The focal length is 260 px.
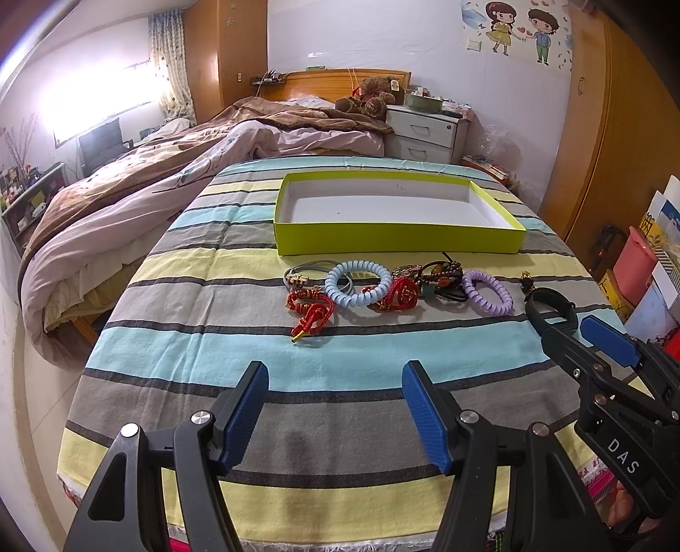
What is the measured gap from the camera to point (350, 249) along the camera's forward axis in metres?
0.24

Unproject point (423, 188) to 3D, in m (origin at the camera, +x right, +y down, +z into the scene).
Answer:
(0.127, -0.161, 0.349)

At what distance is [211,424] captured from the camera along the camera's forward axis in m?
0.07

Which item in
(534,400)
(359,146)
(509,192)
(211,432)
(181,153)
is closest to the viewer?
(211,432)

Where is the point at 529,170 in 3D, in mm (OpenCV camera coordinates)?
(1240, -821, 1191)

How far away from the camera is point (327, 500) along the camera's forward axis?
0.10 m

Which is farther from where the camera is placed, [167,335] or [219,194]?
[219,194]

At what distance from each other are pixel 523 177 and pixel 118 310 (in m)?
1.94

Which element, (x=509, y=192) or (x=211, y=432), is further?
(x=509, y=192)

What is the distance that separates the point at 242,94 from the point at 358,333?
2622 mm

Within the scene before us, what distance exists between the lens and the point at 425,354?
0.17 meters

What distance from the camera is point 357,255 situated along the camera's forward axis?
24.5cm

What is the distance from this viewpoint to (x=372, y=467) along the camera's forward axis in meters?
0.12

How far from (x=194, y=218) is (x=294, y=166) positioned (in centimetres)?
22.6

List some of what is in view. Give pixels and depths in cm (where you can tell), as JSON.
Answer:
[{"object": "purple coil ring", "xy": [488, 292]}, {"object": "bed", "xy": [170, 170], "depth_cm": 67.5}, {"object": "light blue coil ring", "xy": [358, 283]}, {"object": "empty yellow-green box", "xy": [400, 240], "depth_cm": 23.8}, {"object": "red ornament", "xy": [400, 295], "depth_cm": 19.0}, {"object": "red knotted bracelet", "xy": [313, 312]}]

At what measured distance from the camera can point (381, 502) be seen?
0.336 feet

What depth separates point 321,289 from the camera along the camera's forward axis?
0.682 feet

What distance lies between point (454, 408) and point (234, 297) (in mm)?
181
